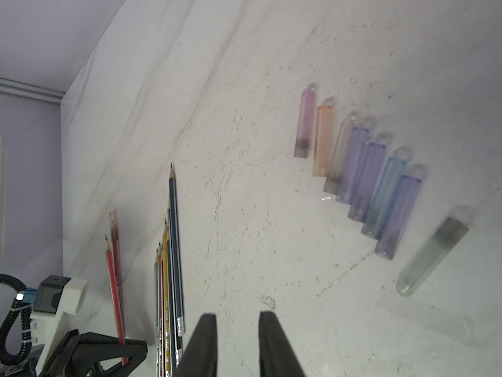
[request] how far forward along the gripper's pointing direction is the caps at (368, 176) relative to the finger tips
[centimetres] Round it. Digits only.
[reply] 9
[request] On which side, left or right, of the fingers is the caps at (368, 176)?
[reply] right
